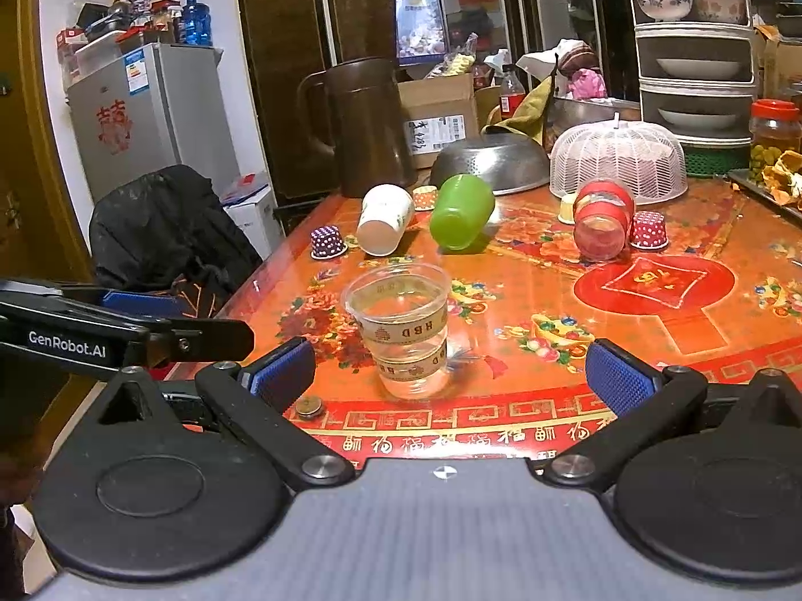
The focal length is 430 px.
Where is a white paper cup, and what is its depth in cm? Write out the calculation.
Pixel: (383, 220)
Opposite edges: (362, 209), (405, 231)
Apparent size = √((405 - 362)² + (231 - 209)²) = 48 px
Real size ≈ 5.8 cm
Distance = focal length · real size / apparent size = 430 · 5.8 / 48 = 52.0 cm
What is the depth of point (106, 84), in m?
1.096
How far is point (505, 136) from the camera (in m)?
0.760
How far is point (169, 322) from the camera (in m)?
0.131
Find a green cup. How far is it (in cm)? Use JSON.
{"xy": [460, 211], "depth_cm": 46.5}
